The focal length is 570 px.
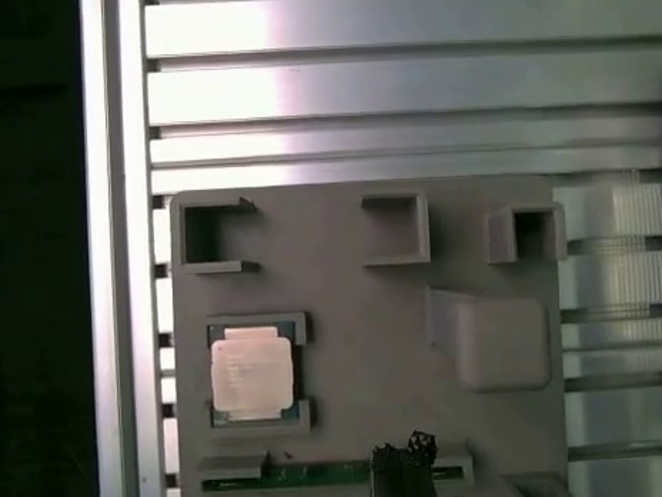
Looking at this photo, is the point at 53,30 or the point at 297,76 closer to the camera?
the point at 297,76

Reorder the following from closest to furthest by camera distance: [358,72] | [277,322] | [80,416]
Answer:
[277,322]
[358,72]
[80,416]

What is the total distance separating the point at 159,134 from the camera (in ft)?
1.107

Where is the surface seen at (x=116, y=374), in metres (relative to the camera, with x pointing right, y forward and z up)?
(-0.123, 0.330, -0.072)

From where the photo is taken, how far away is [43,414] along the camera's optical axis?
116.7cm

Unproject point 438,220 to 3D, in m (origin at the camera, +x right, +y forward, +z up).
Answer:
(0.062, 0.320, 0.016)

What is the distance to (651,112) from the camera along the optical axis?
324 mm

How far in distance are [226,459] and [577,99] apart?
0.287 meters

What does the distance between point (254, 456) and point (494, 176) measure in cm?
20.7

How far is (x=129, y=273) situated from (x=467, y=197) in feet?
0.653

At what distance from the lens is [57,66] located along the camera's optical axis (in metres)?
1.203

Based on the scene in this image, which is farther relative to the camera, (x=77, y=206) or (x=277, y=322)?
(x=77, y=206)

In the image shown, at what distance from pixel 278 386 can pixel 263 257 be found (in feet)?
0.235

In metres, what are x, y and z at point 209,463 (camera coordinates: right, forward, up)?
(-0.065, 0.306, -0.115)

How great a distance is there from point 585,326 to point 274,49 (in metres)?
0.243

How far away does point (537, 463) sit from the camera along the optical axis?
1.027 ft

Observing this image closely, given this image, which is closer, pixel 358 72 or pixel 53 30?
pixel 358 72

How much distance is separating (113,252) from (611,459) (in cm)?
31.2

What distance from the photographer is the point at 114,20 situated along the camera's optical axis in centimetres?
33.7

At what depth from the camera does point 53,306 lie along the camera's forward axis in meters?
1.178

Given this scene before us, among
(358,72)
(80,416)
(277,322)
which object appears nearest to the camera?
(277,322)

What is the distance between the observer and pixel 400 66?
0.329 m

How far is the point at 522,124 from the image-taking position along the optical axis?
32.6 cm
